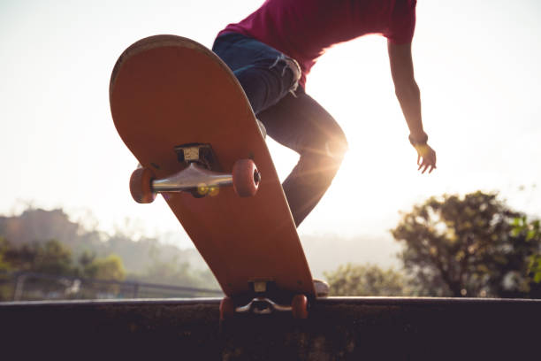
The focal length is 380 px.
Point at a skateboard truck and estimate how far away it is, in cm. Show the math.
Location: (196, 176)
Opposite edges: (130, 181), (258, 171)
Span in the image = sqrt((258 - 130)**2 + (181 - 171)**2) = 128 px
Actual span ~ 19.5 cm
Depth = focal length * actual span / span in the image = 380 * 19.5 / 128 = 57.9 cm
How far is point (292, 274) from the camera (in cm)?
77.2
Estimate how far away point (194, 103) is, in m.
0.60
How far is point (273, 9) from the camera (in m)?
0.74
